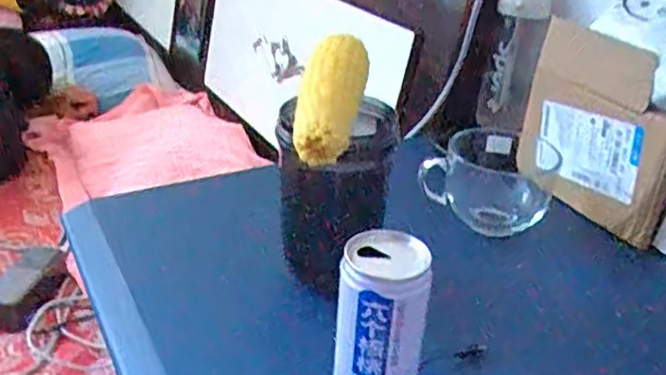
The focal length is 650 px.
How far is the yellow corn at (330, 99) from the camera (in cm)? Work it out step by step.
Edges: (348, 33), (309, 166)
Actual size ~ 9.5 cm
Size in the image = sqrt((348 - 309)**2 + (166 - 33)**2) = 139 px
Distance = focal length * actual size / size in the image = 650 * 9.5 / 139 = 44.4 cm
